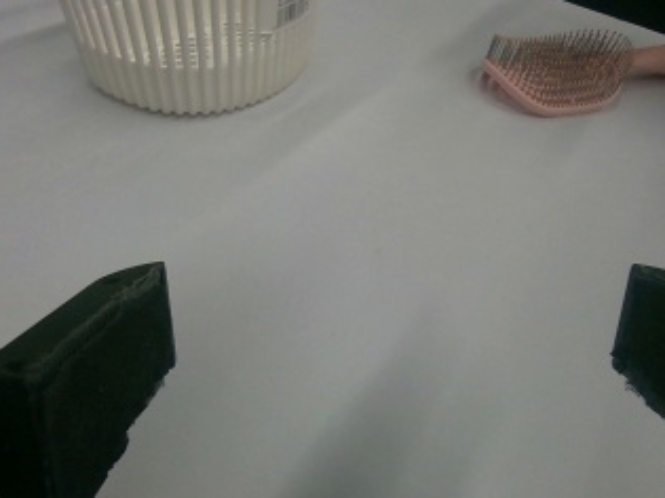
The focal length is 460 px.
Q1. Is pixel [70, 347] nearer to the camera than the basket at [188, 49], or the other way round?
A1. Pixel [70, 347].

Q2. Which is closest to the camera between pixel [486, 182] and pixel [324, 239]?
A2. pixel [324, 239]

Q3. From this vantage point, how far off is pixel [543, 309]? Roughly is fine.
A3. It's about 21 cm away.

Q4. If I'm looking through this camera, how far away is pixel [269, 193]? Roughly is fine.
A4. I'd say 24 cm.

